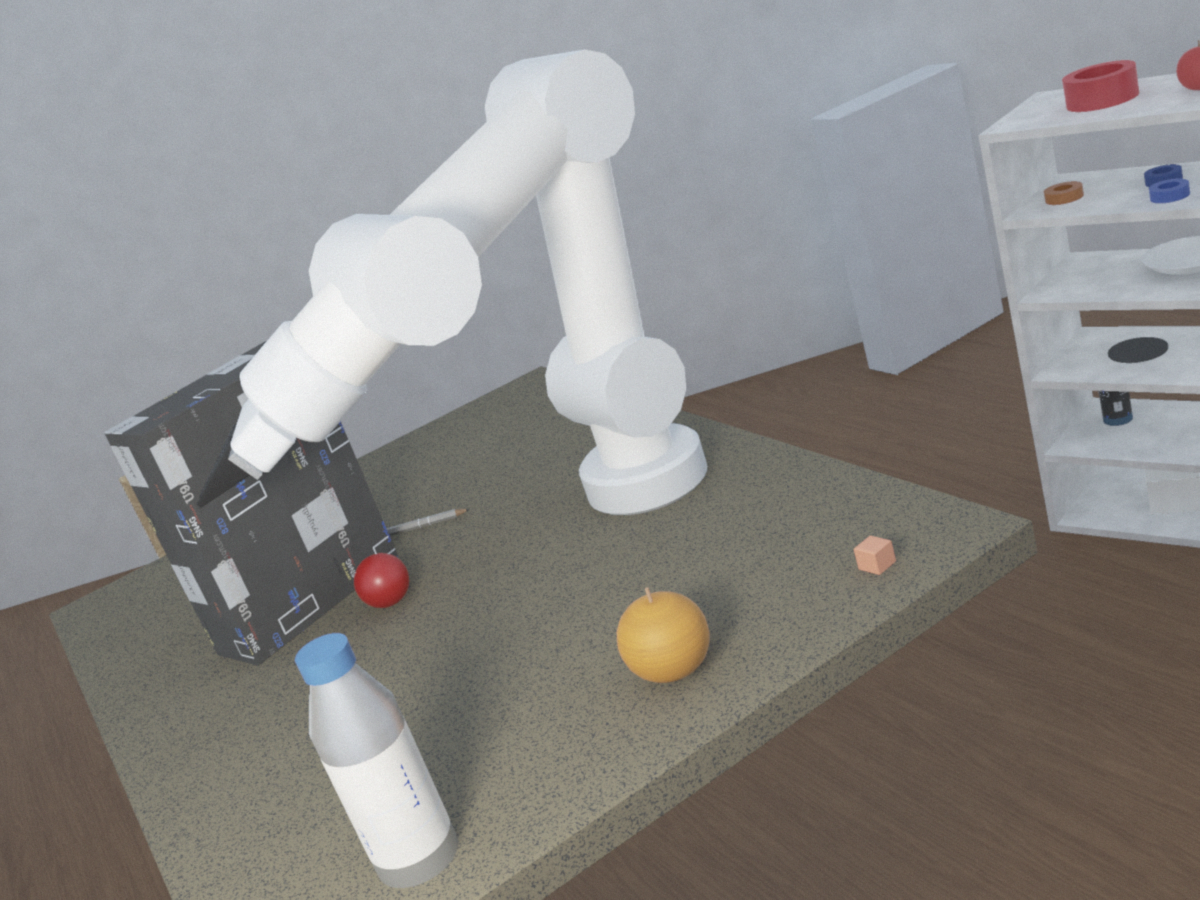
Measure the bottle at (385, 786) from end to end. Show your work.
Physical size ~ 15.7 cm
Edges: (315, 639), (429, 879)
Size in the image = sqrt((429 - 315)**2 + (879 - 639)**2) = 266 px
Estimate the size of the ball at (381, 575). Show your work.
Physical size ~ 4.4 cm
Edges: (381, 553), (381, 607)
Size in the image = 607 - 553 = 54 px
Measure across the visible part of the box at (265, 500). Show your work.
Physical size ~ 17.5 cm
Edges: (165, 552), (354, 456)
Size in the image = sqrt((354 - 165)**2 + (552 - 456)**2) = 212 px
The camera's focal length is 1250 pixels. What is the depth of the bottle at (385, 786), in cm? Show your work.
Depth = focal length * physical size / size in the image = 1250 * 15.7 / 266 = 73.8 cm
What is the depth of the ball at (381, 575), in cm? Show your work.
Depth = focal length * physical size / size in the image = 1250 * 4.4 / 54 = 101.9 cm
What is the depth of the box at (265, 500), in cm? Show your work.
Depth = focal length * physical size / size in the image = 1250 * 17.5 / 212 = 103.2 cm
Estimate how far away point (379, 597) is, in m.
1.020
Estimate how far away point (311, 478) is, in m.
1.051
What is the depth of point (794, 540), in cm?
94.1
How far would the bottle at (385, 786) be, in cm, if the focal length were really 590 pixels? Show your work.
Depth = focal length * physical size / size in the image = 590 * 15.7 / 266 = 34.8 cm
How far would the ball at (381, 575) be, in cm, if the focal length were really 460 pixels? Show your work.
Depth = focal length * physical size / size in the image = 460 * 4.4 / 54 = 37.5 cm
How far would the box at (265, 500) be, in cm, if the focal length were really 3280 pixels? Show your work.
Depth = focal length * physical size / size in the image = 3280 * 17.5 / 212 = 270.8 cm
